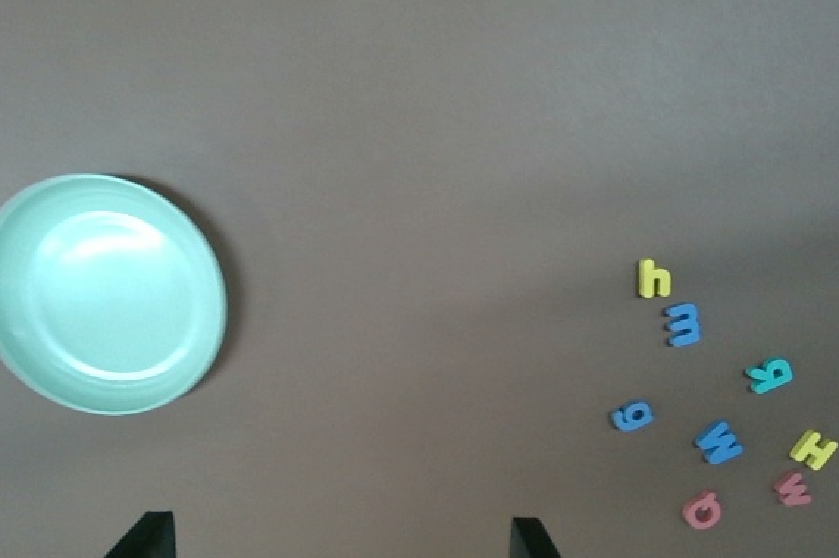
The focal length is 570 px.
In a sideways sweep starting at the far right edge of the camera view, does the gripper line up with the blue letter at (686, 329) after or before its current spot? Before
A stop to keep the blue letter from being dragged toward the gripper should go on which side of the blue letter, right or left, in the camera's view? Left
